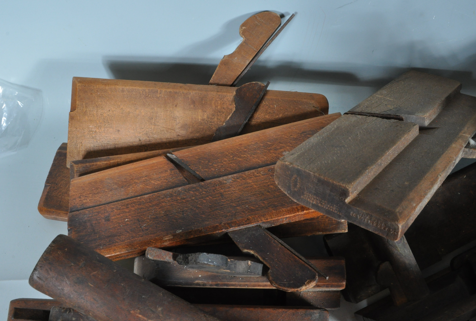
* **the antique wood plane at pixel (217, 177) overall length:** 0.24 m
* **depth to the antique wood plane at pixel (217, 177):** 0.38 m
